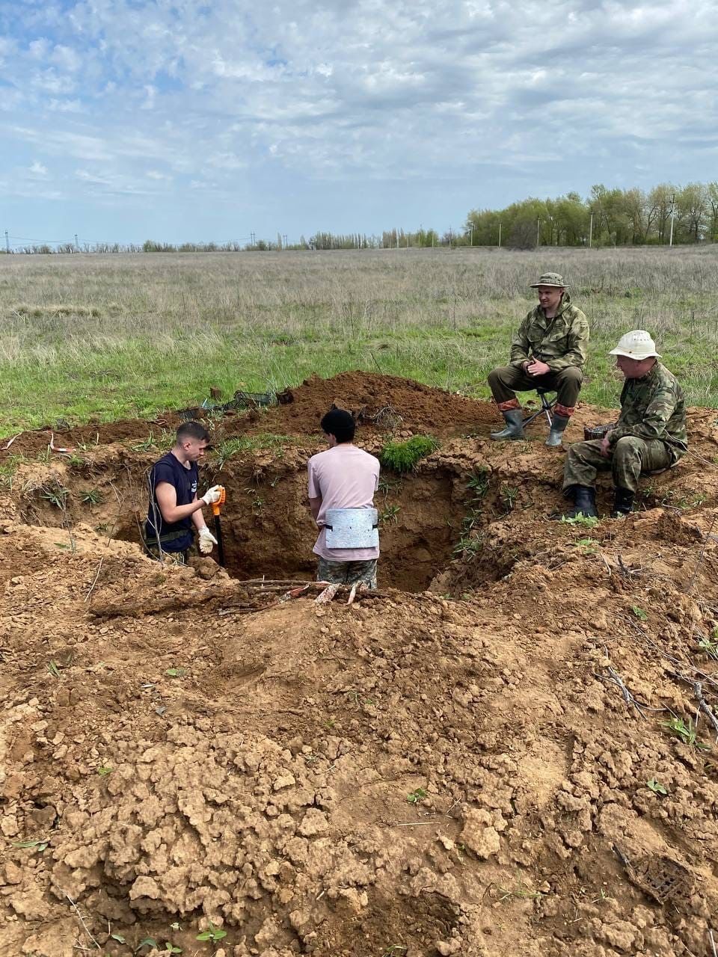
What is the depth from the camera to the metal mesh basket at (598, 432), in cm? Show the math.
Edges: (583, 432), (613, 427)
True size across the line of sight ≈ 25.5 cm
Size in pixels = sqrt((613 - 583)^2 + (432 - 427)^2) = 30 px
Focal length ≈ 630 px
Depth = focal length * true size / size in pixels = 630 * 25.5 / 30 = 535.5 cm
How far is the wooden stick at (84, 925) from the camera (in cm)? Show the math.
Edges: (66, 894), (99, 952)
True size across the line of sight ≈ 20.1 cm
Size in pixels = sqrt((99 - 66)^2 + (952 - 894)^2) = 67 px
Depth = focal length * true size / size in pixels = 630 * 20.1 / 67 = 189.0 cm
